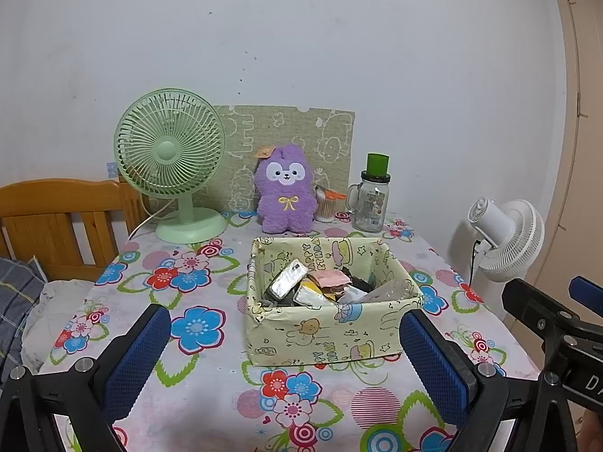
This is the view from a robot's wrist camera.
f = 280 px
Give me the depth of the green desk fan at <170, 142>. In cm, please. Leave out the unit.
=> 43.8
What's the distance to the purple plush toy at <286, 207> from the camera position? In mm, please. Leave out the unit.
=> 612
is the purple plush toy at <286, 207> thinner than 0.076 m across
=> no
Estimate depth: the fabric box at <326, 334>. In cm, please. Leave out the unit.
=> 27.2
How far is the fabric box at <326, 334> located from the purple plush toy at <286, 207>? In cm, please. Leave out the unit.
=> 37.7
